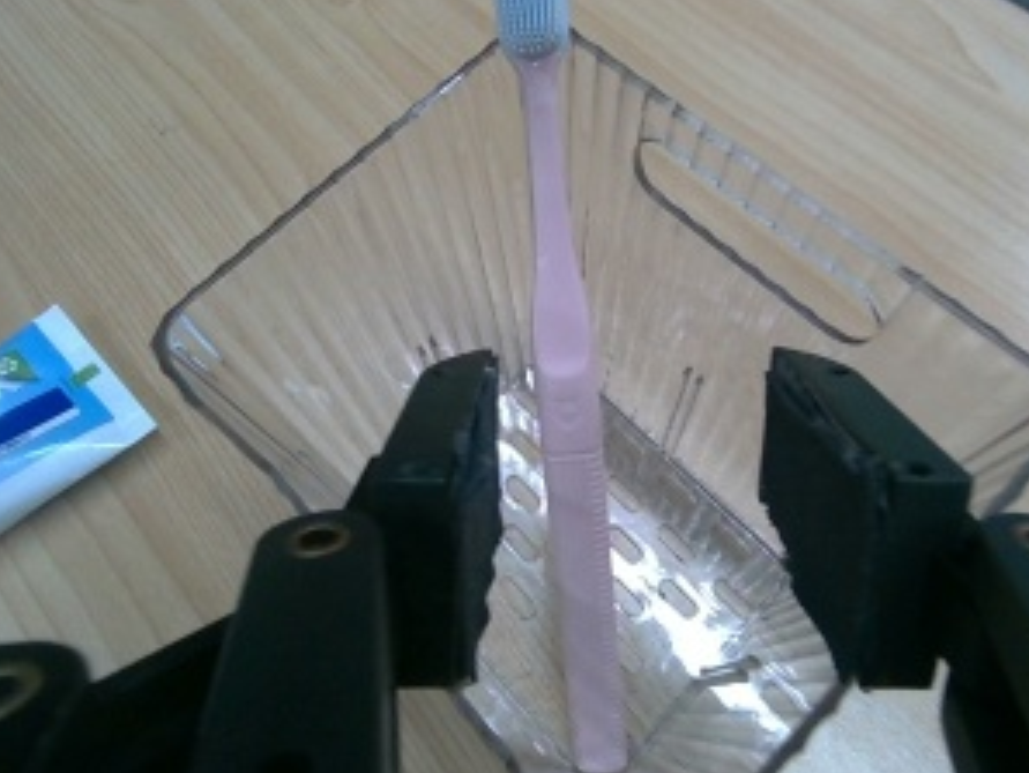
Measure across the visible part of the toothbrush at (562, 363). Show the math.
Actual size ≈ 1.1 cm
Edge pixels: (536, 366), (595, 361)
Size in the image = √((595 − 536)² + (366 − 361)²) = 59 px
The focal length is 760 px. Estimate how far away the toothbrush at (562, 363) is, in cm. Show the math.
Distance = focal length × actual size / size in the image = 760 × 1.1 / 59 = 14.2 cm
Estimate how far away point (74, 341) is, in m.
0.231
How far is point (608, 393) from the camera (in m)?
0.225
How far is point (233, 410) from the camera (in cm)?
13.0
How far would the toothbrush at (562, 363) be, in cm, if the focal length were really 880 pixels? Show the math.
Distance = focal length × actual size / size in the image = 880 × 1.1 / 59 = 16.4 cm
